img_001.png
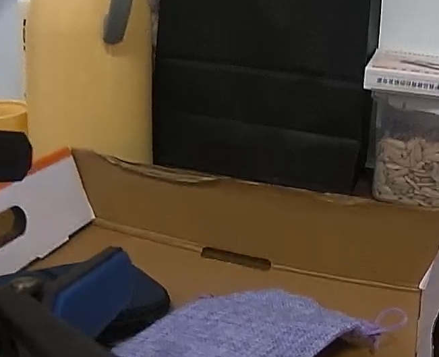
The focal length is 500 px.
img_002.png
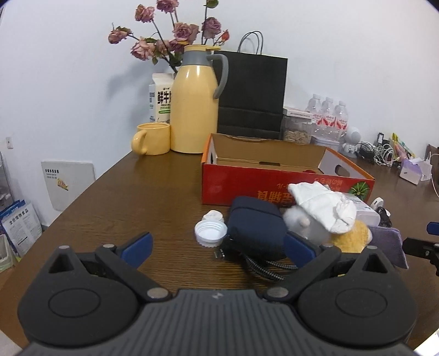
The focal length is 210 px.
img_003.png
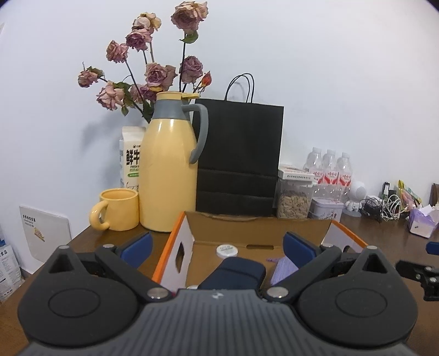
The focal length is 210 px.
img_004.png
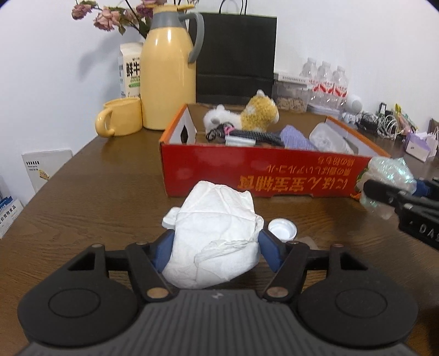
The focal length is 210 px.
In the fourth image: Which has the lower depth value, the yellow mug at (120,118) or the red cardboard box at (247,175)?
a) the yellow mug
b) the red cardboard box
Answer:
b
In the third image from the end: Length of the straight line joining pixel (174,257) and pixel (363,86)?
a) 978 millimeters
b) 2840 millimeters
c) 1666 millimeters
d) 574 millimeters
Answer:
a
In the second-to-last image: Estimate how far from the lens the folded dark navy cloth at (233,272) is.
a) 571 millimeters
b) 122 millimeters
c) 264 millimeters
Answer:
c
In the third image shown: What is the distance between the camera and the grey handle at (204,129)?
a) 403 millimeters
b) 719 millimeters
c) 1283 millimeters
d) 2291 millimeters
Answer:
a
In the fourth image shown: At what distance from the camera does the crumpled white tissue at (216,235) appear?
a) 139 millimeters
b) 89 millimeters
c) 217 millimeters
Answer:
a
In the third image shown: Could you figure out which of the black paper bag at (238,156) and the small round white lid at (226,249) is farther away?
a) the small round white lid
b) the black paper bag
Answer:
b
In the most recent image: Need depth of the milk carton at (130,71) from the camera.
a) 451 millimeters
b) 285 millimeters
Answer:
a
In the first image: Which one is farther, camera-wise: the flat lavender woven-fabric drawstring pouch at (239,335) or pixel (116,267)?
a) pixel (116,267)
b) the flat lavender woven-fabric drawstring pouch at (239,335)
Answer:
b
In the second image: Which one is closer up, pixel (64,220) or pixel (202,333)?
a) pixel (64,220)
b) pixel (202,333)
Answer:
b
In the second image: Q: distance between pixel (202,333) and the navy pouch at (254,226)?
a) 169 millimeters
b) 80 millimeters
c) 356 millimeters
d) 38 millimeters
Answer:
a
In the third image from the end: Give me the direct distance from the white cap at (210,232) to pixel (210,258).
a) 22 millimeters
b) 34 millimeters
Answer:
b
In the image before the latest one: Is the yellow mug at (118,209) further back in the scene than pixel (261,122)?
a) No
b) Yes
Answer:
a
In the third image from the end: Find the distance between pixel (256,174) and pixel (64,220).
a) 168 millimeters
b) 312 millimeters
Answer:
b
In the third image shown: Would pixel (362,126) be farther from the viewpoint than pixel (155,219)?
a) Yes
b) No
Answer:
a
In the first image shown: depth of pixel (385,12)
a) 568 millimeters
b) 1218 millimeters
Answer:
a
